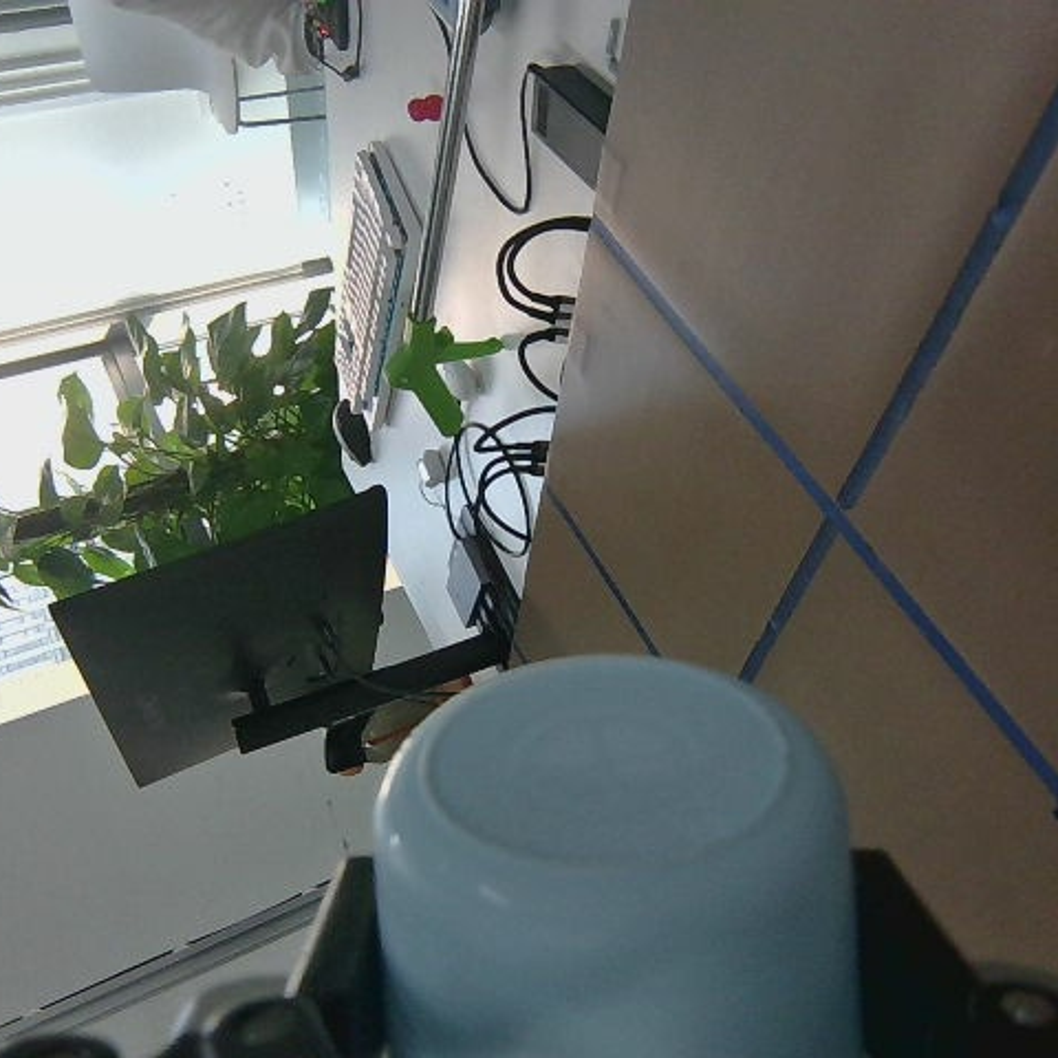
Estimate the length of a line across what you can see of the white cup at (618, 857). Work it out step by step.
Actual size ~ 5.4 cm
Edges: (375, 857), (847, 857)
Size in pixels = 847 - 375 = 472 px
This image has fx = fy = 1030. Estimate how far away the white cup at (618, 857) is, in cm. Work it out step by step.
Depth = focal length * actual size / size in pixels = 1030 * 5.4 / 472 = 11.8 cm
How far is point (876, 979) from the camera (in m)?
0.133
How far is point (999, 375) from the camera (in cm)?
38.1
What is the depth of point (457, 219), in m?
0.974
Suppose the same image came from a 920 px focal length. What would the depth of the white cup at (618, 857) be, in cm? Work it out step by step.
Depth = focal length * actual size / size in pixels = 920 * 5.4 / 472 = 10.5 cm
